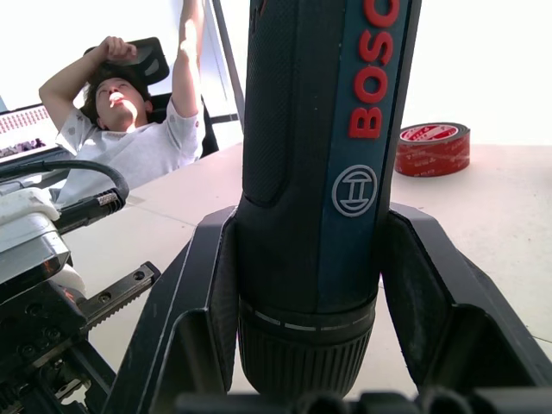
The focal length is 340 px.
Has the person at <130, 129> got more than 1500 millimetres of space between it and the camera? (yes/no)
No.
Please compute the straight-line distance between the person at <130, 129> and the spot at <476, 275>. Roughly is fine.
Just about 1114 millimetres.
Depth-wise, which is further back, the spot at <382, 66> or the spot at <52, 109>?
It would be the spot at <52, 109>.
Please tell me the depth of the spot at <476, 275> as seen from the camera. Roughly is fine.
62 millimetres from the camera.
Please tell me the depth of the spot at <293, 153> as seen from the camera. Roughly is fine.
The camera is 68 millimetres from the spot at <293, 153>.
